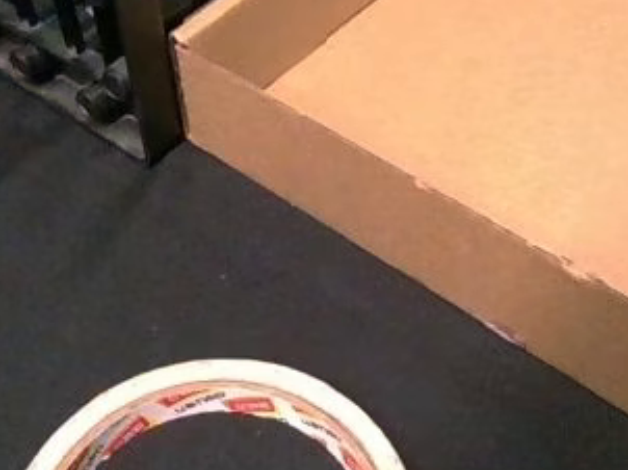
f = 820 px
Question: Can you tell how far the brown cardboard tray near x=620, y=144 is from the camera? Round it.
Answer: 26 centimetres

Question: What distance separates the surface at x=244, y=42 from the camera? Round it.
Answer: 26 centimetres

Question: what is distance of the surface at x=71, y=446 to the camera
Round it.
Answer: 19 centimetres

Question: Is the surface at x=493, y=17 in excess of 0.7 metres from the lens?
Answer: nope

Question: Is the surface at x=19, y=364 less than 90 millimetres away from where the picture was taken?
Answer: nope

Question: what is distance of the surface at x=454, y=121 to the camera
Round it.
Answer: 27 centimetres

